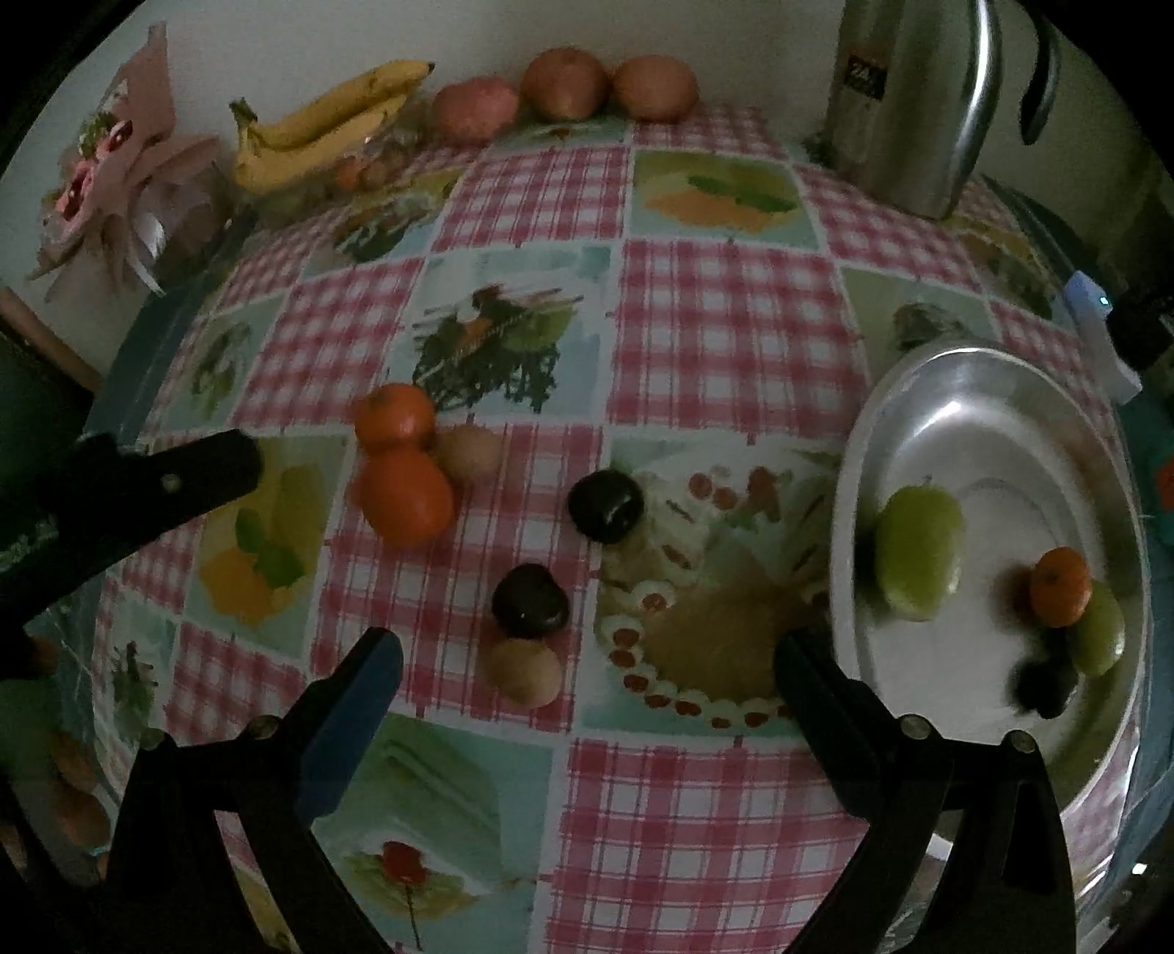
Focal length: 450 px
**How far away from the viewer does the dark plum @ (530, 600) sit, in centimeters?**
15.1 cm.

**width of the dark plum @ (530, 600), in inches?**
1.0 in.

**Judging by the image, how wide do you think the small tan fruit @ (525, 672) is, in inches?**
1.1 in.

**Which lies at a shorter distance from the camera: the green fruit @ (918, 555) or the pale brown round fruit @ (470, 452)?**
The green fruit.

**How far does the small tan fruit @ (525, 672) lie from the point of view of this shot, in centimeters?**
14.2 cm.

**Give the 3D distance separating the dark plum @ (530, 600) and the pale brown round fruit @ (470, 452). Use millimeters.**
62 mm.

